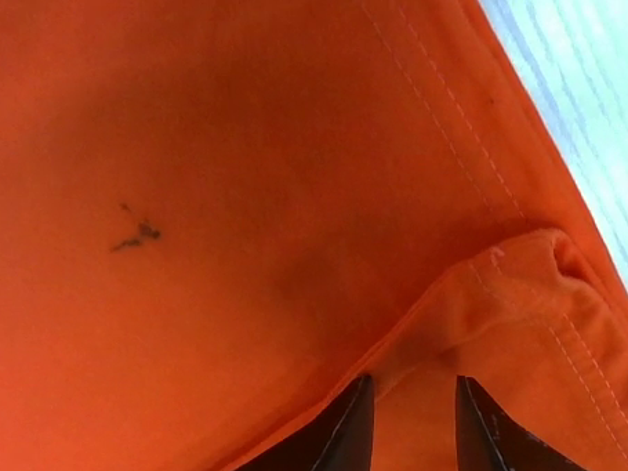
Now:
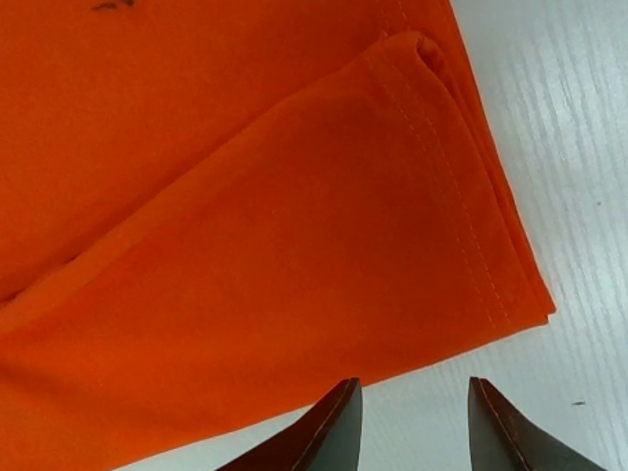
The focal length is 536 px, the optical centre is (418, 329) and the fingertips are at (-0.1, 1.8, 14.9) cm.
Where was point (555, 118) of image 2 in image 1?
out of view
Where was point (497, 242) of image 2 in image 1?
out of view
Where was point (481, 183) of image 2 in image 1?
out of view
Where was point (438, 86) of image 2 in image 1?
[564, 273]
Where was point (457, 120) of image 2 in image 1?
[593, 304]
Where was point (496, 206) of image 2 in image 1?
out of view
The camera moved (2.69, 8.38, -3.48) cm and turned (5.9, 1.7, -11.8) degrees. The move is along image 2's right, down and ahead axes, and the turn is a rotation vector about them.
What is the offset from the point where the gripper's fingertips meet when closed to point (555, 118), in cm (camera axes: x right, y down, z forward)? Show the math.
Match in image 1: out of view, so can't triangulate
Estimated depth ≈ 17.9 cm
Right of the camera = (x − centre x) × depth / focal length = (555 − 418) × 17.9 / 536 = 4.6 cm
Down from the camera = (y − centre y) × depth / focal length = (118 − 329) × 17.9 / 536 = -7.0 cm
Offset = (right, down, depth) − fingertips = (4.6, -7.0, 17.9) − (-0.1, 1.8, 14.9) = (4.7, -8.8, 3.0) cm
Between the fingers? no
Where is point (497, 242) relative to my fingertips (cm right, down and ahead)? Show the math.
Match in image 1: out of view, so can't triangulate
Estimated depth ≈ 18.8 cm
Right of the camera = (x − centre x) × depth / focal length = (497 − 418) × 18.8 / 536 = 2.8 cm
Down from the camera = (y − centre y) × depth / focal length = (242 − 329) × 18.8 / 536 = -3.1 cm
Offset = (right, down, depth) − fingertips = (2.8, -3.1, 18.8) − (-0.1, 1.8, 14.9) = (2.9, -4.9, 3.9) cm
Between the fingers? no
